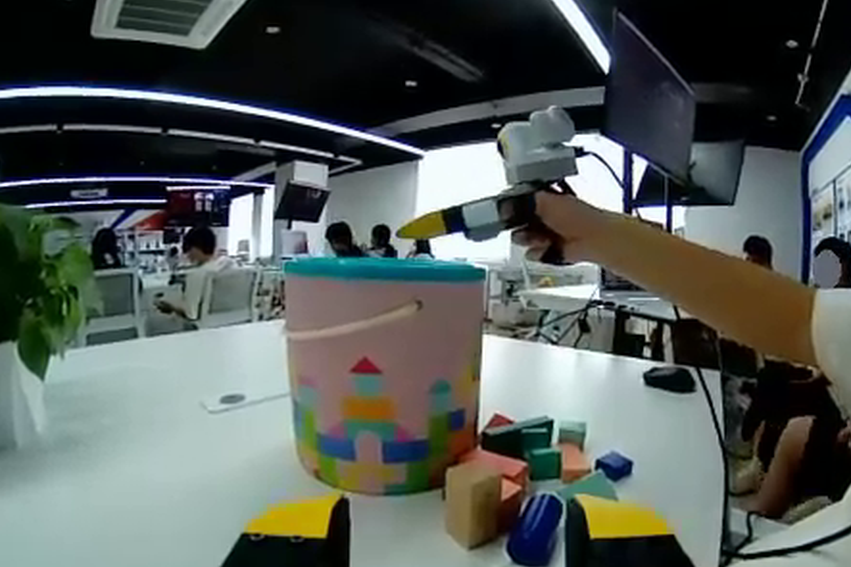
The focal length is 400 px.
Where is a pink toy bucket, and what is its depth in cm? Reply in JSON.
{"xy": [385, 329], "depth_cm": 31.0}
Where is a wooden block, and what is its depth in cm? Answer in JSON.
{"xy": [473, 487], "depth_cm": 26.0}
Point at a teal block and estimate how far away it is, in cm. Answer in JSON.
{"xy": [594, 483], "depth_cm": 33.3}
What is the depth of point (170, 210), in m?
2.765
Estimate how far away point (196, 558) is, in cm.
21.4
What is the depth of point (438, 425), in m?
0.340
